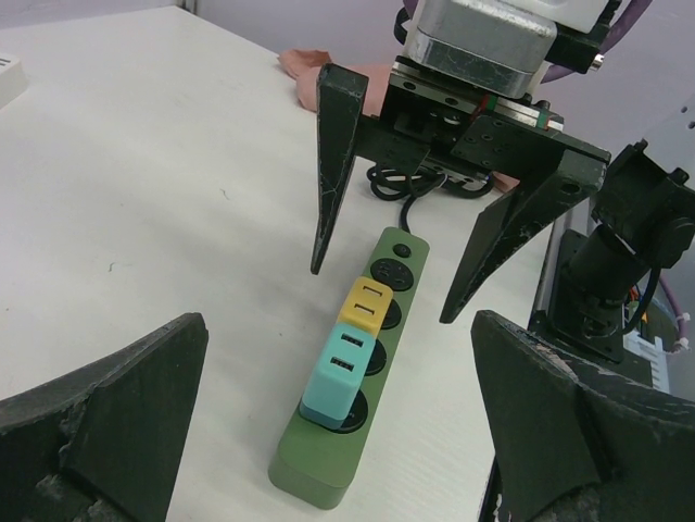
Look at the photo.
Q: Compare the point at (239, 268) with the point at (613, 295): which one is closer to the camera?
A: point at (239, 268)
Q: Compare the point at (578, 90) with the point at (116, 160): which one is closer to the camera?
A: point at (116, 160)
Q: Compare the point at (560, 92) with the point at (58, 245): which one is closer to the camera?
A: point at (58, 245)
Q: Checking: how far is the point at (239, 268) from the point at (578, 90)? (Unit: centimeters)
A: 57.4
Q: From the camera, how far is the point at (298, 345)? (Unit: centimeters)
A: 34.5
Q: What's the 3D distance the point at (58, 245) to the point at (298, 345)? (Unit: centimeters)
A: 19.6
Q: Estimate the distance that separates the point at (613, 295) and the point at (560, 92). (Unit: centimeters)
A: 36.6
